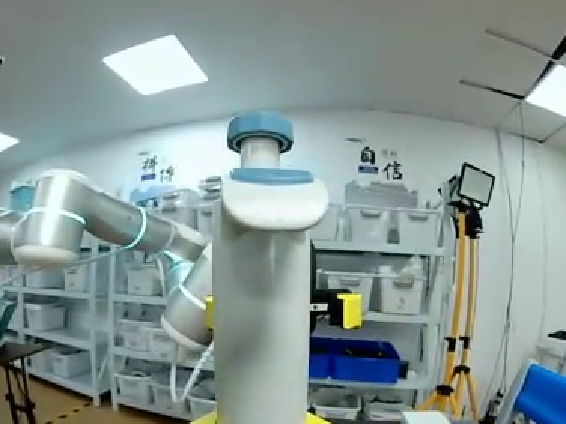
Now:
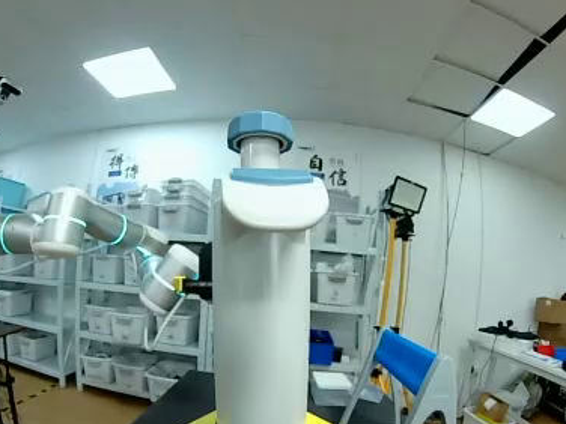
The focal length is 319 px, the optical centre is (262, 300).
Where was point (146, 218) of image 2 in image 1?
[183, 221]
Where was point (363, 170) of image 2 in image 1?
[418, 162]
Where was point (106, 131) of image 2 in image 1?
[137, 133]
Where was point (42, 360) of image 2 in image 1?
[76, 377]
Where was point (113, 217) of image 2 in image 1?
[127, 210]
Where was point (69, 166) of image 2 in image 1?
[100, 172]
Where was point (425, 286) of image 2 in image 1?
[491, 288]
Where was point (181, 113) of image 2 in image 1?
[217, 109]
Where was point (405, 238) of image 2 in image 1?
[473, 235]
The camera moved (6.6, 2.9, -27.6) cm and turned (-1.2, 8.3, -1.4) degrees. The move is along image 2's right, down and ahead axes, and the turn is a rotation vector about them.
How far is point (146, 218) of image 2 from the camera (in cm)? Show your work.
Same point in image 1: (183, 221)
Lens distortion: too large to triangulate
Depth by eye ≈ 227.6 cm
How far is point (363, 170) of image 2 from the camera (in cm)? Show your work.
Same point in image 1: (418, 162)
Lens distortion: too large to triangulate
Depth by eye ≈ 261.0 cm
